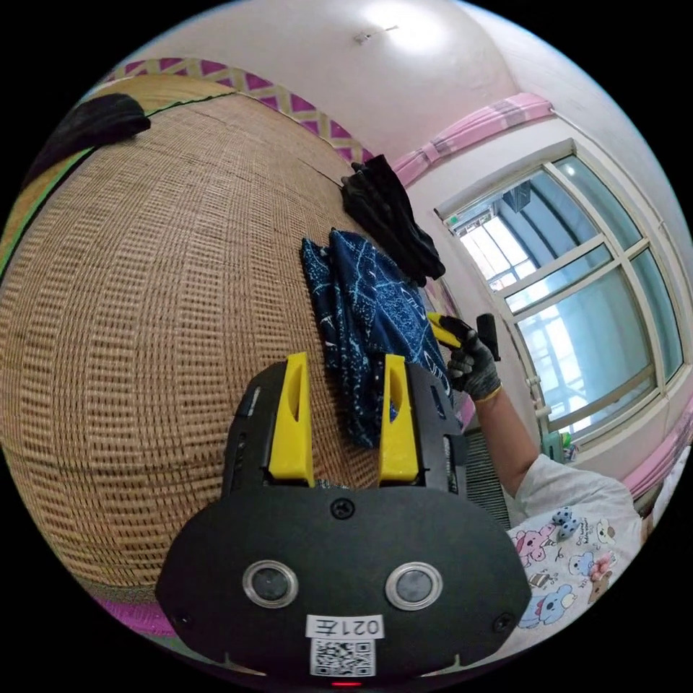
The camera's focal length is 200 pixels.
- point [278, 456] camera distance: 2.6 in
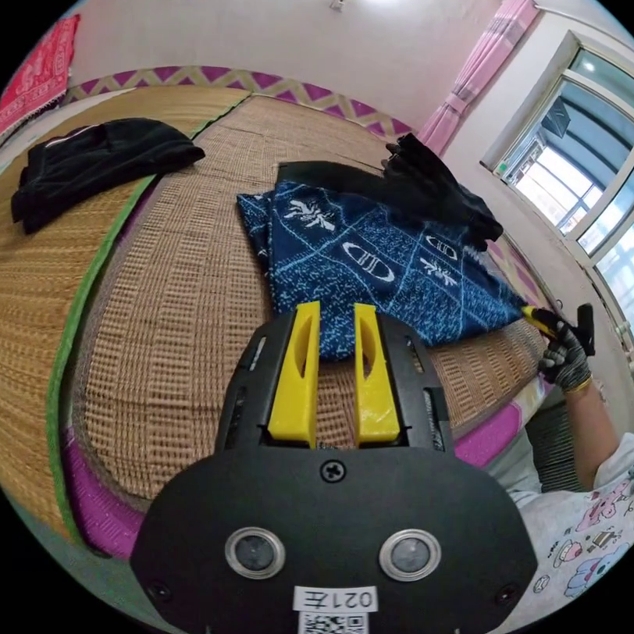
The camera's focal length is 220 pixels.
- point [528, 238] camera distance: 35.2 in
